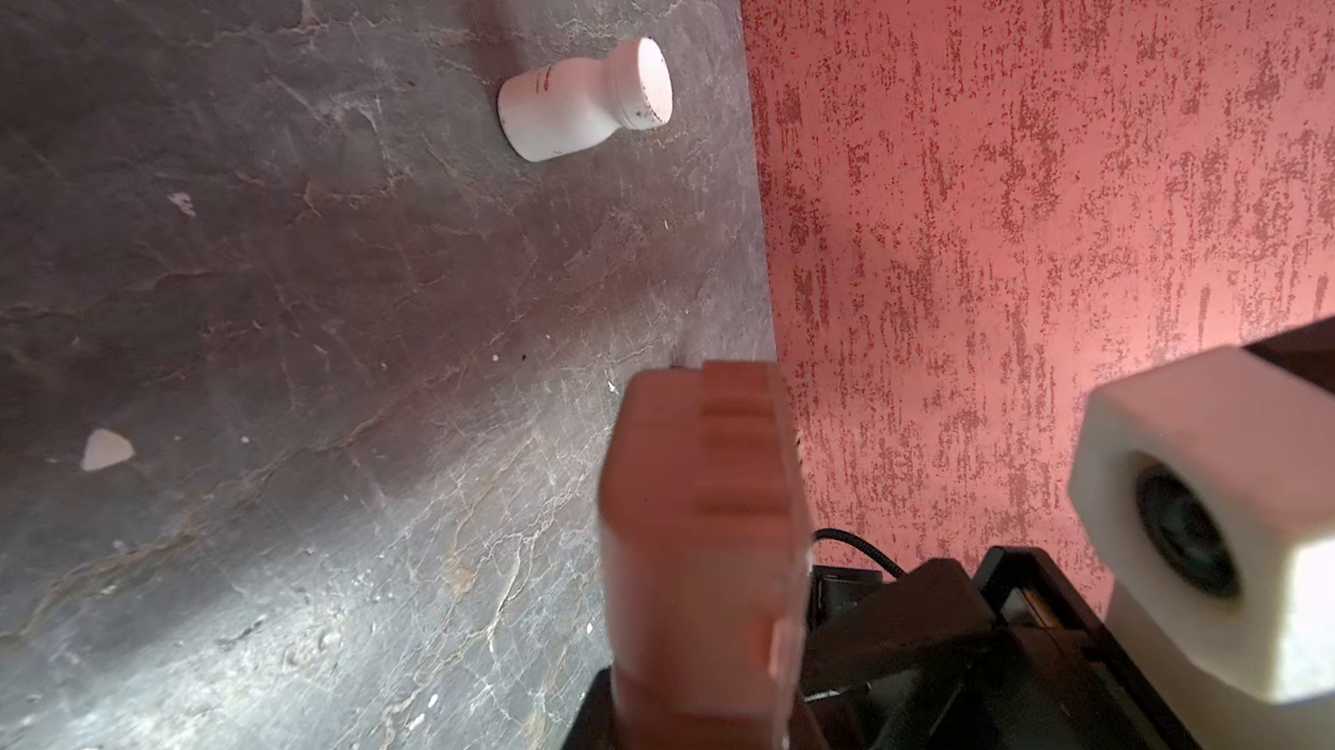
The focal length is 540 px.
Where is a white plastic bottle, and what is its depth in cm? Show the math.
Position in the image: (575, 100)
Edge pixels: (502, 126), (668, 75)
Apparent size = sqrt((668 - 502)**2 + (126 - 75)**2) = 174 px
Real size ~ 7.7 cm
Distance = focal length * real size / apparent size = 540 * 7.7 / 174 = 23.9 cm
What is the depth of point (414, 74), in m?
0.206
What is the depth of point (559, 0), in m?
0.291
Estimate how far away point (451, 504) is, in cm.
21.4
